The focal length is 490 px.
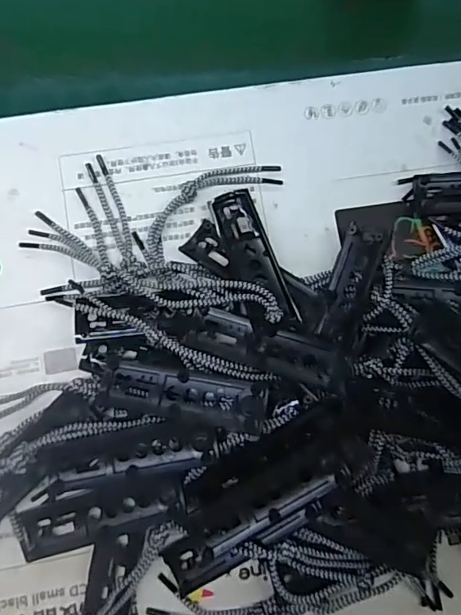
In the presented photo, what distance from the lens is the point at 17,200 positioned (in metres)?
0.328

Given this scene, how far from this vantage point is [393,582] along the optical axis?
0.980ft

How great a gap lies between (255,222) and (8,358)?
0.180m

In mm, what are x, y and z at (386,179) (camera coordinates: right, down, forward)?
(109, -90, 334)

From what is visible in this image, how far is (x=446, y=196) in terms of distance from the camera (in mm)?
321

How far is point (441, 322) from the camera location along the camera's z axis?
0.292 meters

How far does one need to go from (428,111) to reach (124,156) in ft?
0.715

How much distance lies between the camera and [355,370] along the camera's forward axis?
0.304m

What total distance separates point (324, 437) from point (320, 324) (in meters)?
0.070

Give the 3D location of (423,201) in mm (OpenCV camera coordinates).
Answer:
(130, -72, 322)

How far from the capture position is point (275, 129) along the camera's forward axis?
1.102ft

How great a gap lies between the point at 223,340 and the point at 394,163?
173mm

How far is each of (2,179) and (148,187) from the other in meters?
0.096

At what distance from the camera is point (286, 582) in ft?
1.026

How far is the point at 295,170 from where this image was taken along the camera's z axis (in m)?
0.334

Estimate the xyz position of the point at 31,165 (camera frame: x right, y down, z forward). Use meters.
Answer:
(-0.134, -0.096, 0.329)

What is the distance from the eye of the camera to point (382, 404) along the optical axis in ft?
0.986

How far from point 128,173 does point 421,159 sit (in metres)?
0.204

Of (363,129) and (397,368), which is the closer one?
(397,368)

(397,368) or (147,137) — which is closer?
(397,368)
